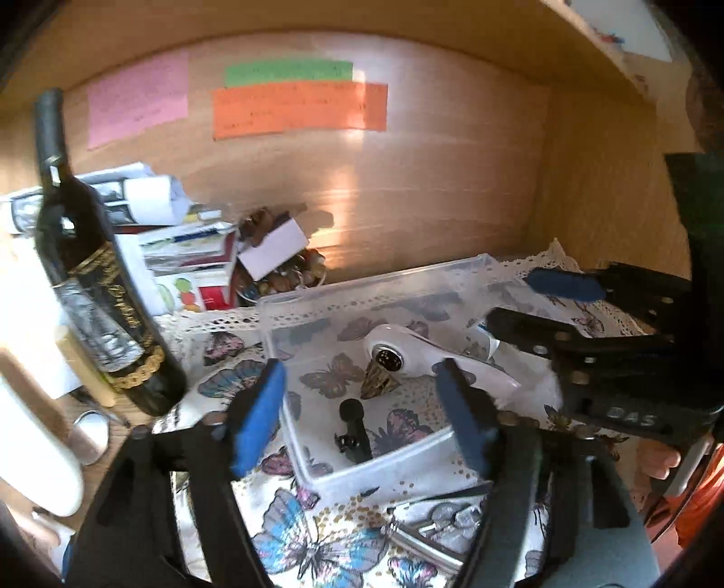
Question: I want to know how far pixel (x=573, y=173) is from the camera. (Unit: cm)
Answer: 32.6

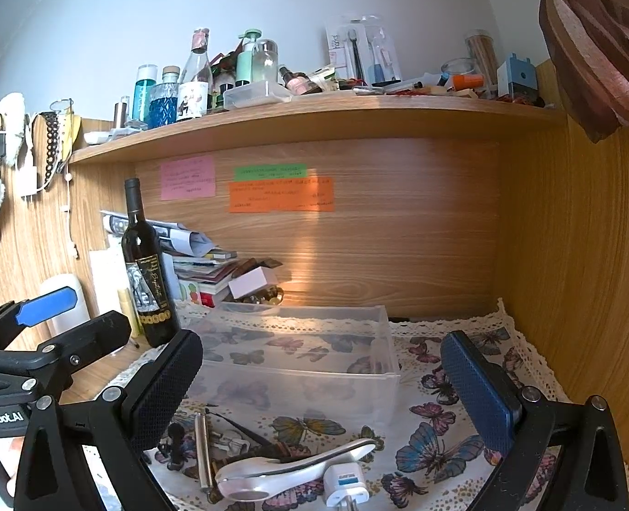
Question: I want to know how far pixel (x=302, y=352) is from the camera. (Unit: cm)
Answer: 41.4

